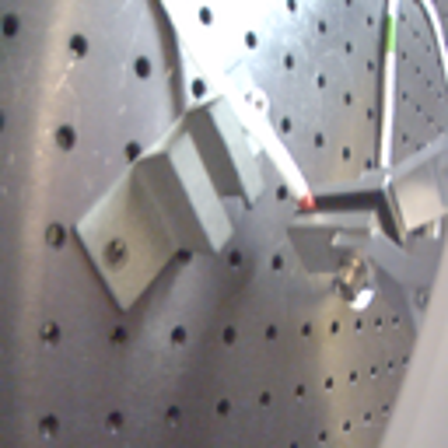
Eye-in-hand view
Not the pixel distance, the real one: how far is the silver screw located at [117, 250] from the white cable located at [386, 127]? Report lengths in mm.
about 178 mm
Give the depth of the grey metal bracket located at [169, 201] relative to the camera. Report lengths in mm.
about 118 mm
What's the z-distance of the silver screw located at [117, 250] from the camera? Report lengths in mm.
about 130 mm
